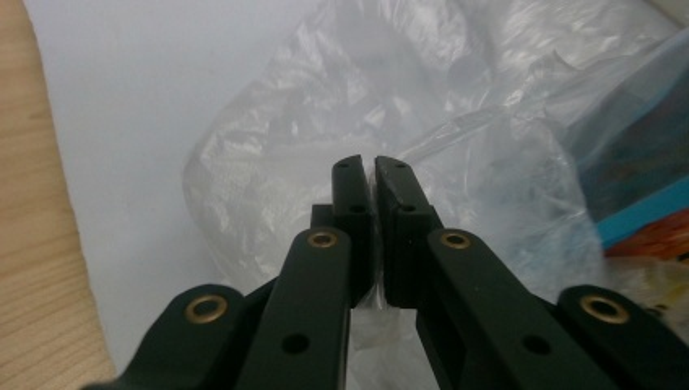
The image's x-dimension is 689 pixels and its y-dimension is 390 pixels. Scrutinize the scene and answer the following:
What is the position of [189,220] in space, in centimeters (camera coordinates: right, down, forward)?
(-6.5, 1.0, 14.7)

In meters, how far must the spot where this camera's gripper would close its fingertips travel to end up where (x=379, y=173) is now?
0.006

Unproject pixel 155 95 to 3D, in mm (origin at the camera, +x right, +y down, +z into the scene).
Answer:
(-97, -51, 179)

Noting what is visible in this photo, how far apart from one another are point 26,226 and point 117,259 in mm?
53

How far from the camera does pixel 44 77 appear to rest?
175 mm

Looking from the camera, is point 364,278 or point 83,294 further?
point 83,294

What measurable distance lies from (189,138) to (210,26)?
8.4 cm

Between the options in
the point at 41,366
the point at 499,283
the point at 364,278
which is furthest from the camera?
the point at 41,366

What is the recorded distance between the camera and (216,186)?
144 millimetres

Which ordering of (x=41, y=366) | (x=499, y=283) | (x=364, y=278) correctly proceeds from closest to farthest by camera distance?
(x=499, y=283)
(x=364, y=278)
(x=41, y=366)

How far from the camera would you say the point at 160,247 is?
0.466 ft

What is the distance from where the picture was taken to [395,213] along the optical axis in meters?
0.084

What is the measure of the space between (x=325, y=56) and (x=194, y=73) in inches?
2.90

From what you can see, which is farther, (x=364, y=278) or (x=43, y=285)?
(x=43, y=285)

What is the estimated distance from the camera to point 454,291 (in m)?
0.063

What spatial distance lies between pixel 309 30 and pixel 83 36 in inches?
4.86

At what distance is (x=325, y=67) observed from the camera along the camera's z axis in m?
0.202

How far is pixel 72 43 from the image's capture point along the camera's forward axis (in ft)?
0.613

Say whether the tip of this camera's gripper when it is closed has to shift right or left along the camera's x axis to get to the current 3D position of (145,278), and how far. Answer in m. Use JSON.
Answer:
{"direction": "left", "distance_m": 0.082}

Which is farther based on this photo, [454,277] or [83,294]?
[83,294]

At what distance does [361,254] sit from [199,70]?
0.158m

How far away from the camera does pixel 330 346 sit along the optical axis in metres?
0.051

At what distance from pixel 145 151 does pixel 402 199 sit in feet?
0.429

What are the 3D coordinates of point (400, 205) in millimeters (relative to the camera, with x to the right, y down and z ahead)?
(14, 2, 87)

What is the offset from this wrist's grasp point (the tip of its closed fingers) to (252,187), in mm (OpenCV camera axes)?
(-43, 1, 38)

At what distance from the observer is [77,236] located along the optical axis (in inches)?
6.04

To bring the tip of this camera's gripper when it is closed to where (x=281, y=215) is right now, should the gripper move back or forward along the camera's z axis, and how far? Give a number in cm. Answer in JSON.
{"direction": "forward", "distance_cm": 3.3}
